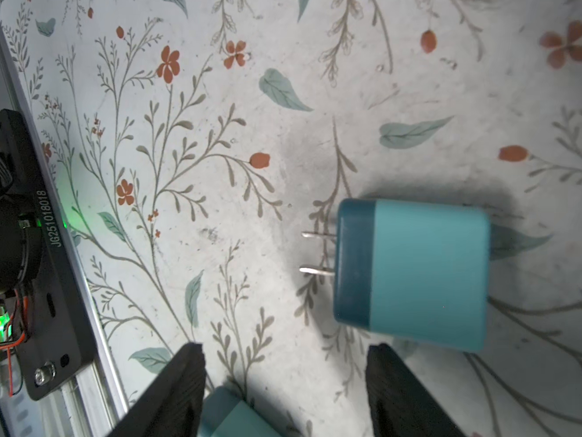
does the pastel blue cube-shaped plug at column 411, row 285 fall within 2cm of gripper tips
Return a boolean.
false

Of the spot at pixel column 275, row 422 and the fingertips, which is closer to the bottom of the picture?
the spot at pixel column 275, row 422

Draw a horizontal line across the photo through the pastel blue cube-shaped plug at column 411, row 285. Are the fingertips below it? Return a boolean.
true

